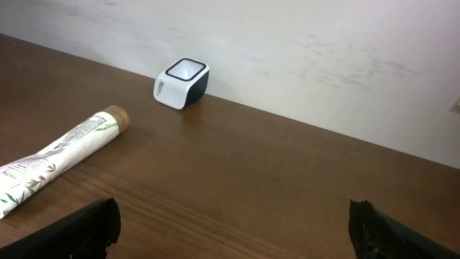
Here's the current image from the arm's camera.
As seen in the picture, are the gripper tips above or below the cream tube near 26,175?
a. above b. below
b
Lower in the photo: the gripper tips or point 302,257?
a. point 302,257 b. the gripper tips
a
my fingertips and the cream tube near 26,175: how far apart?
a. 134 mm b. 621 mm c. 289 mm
c
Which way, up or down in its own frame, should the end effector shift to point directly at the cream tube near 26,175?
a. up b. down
b
